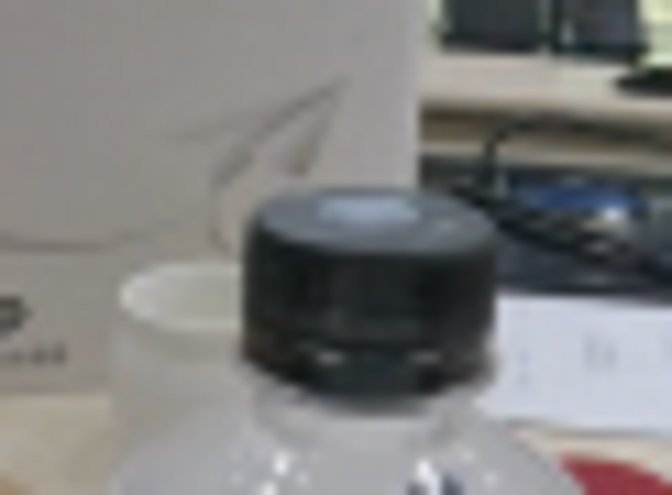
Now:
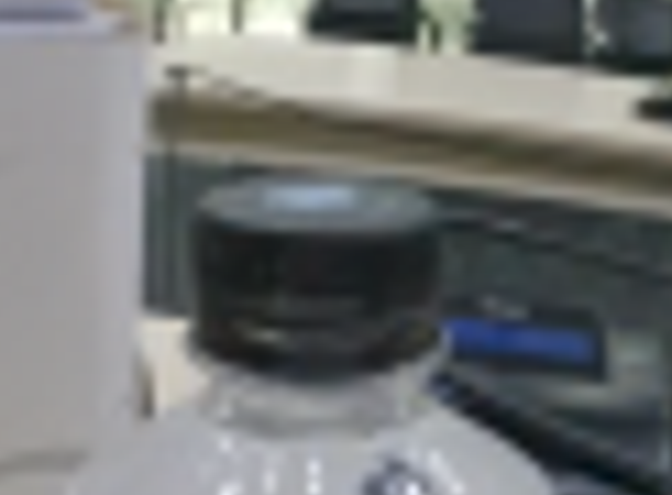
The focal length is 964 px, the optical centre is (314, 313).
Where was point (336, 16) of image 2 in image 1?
hidden
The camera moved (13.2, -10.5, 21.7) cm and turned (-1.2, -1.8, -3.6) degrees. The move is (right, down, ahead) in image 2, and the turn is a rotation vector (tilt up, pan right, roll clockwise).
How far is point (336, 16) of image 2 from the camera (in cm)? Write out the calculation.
Match in image 1: hidden, so can't triangulate
Depth ≈ 443.5 cm
